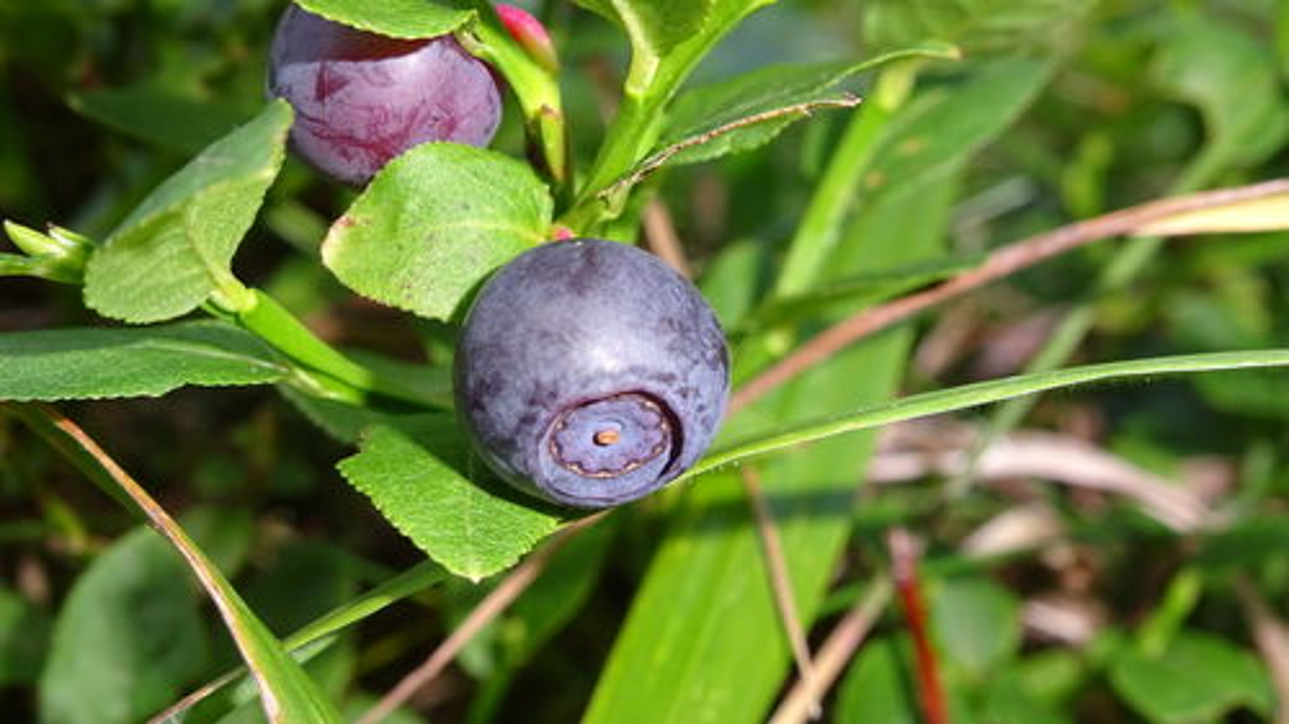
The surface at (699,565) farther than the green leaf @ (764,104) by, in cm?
about 2.2 cm
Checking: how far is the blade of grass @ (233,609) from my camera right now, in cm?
about 6.8 cm
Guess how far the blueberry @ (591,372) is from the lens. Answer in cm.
about 6.0 cm
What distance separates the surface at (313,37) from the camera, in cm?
about 6.8 cm
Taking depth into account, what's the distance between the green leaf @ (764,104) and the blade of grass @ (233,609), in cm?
about 2.2 cm
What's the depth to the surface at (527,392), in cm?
about 6.1 cm
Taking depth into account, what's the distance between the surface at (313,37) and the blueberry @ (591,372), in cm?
about 1.5 cm
